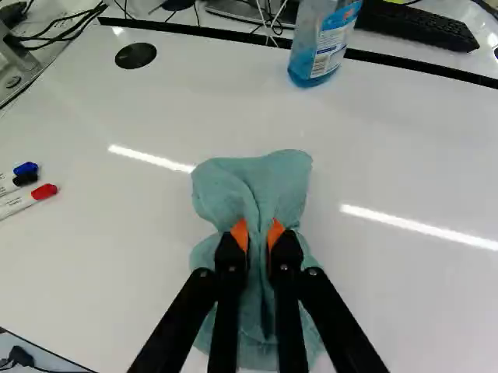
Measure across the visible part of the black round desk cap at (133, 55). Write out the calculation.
True size ≈ 9.1 cm
Endpoints: (115, 55), (156, 55)
Apparent size = 156 - 115 = 41 px
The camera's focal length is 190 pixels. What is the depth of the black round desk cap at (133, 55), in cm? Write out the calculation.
Depth = focal length * true size / apparent size = 190 * 9.1 / 41 = 42.2 cm
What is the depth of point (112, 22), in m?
0.459
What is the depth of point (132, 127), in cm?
32.5
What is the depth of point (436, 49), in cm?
40.1
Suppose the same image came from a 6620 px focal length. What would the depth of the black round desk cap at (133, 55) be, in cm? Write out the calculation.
Depth = focal length * true size / apparent size = 6620 * 9.1 / 41 = 1469.3 cm
